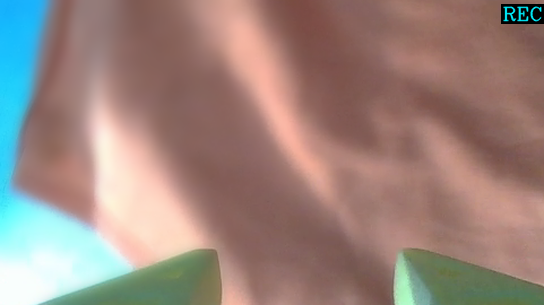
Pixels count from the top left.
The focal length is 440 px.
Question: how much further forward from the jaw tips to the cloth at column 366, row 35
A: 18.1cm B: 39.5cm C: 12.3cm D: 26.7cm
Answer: C: 12.3cm

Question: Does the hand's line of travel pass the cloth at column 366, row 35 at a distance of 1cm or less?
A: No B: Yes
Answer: A: No

